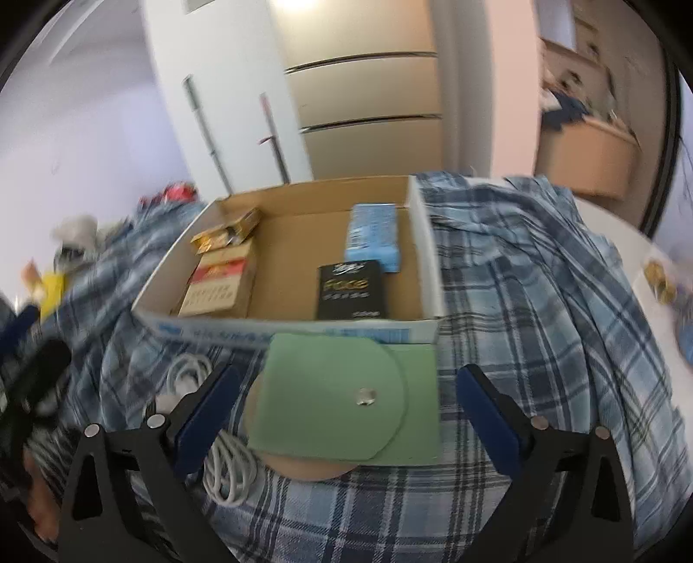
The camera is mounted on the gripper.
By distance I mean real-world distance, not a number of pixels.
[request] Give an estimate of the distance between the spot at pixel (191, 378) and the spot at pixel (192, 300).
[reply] 6.6 centimeters
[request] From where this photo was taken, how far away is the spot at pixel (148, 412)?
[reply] 12.1 centimeters
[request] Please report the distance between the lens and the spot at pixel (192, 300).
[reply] 19.5 centimeters
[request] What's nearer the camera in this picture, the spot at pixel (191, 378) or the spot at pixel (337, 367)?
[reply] the spot at pixel (337, 367)
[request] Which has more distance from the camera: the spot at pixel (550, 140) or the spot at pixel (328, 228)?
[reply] the spot at pixel (550, 140)
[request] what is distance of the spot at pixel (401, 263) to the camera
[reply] 22.3 centimeters
